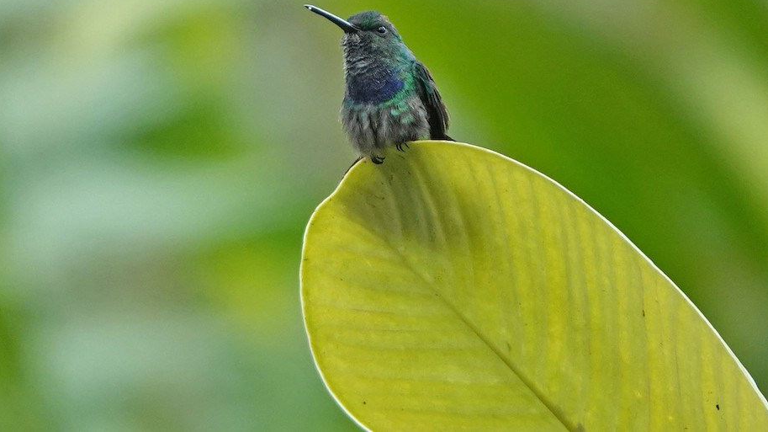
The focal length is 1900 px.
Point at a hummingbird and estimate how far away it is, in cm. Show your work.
Location: (384, 88)
Edge pixels: (354, 14), (406, 144)
Span in the image = √((406 - 354)² + (144 - 14)²) = 140 px
Real span ≈ 5.0 cm
Depth = focal length × real span / span in the image = 1900 × 5.0 / 140 = 67.9 cm
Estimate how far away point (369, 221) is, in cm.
55.1
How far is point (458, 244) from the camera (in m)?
0.550
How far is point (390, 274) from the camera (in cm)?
55.2
